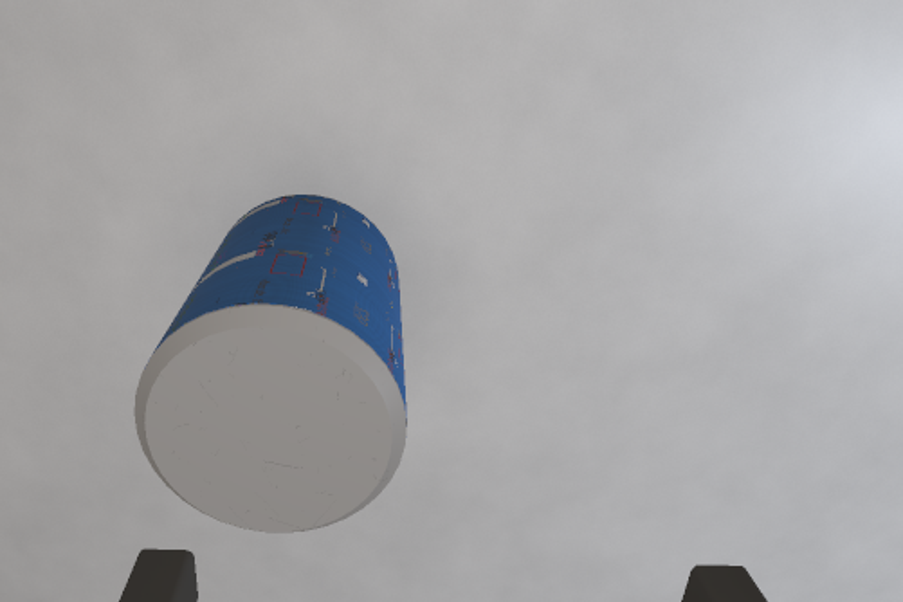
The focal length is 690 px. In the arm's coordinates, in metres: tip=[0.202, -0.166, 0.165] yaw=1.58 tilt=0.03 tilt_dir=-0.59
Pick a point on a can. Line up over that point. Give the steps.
Can: at (282, 372)
Spot straight below the gripper: (410, 268)
Error right in the image ≈ -0.038 m
Error up in the image ≈ 0.013 m, after correcting for the viewing angle (in raw pixels, the point is below the landing spot)
Image right, in the arm's axes = (cos(yaw), sin(yaw)) = (cos(1.58), sin(1.58)) = (-0.009, 1.000)
Image up, in the arm's axes = (-sin(yaw), cos(yaw)) = (-1.000, -0.009)
Move = error right * image right + error up * image up = -0.038 * (-0.009, 1.000) + 0.013 * (-1.000, -0.009) = (-0.013, -0.038) m
Goal = tip + move = (0.202, -0.166) + (-0.013, -0.038) = (0.189, -0.204) m
Length of the move = sqrt((-0.013)^2 + (-0.038)^2) = 0.040 m
Already lined up (within 0.02 m)? 0.040 >= 0.02, so no
